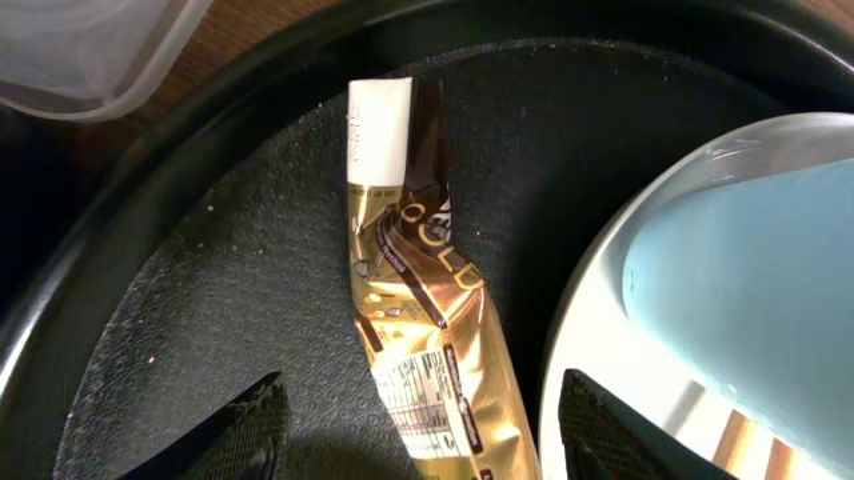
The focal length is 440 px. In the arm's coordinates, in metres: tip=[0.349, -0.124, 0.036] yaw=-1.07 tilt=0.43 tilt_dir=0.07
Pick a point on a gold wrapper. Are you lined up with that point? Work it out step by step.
Gold wrapper: at (429, 326)
Spot straight below the gripper: (405, 354)
Gap right in the image ≈ 0.006 m
Gap up in the image ≈ 0.009 m
Image right, in the arm's axes = (cos(yaw), sin(yaw)) = (cos(-1.07), sin(-1.07)) = (0.480, -0.877)
Image up, in the arm's axes = (-sin(yaw), cos(yaw)) = (0.877, 0.480)
Move = gap right × image right + gap up × image up = 0.006 × (0.480, -0.877) + 0.009 × (0.877, 0.480) = (0.011, -0.001) m
New position = tip + move = (0.349, -0.124) + (0.011, -0.001) = (0.360, -0.125) m
Length of the move = √(0.011² + (-0.001)²) = 0.011 m
Lined up (within 0.02 m)? 0.011 < 0.02, so yes
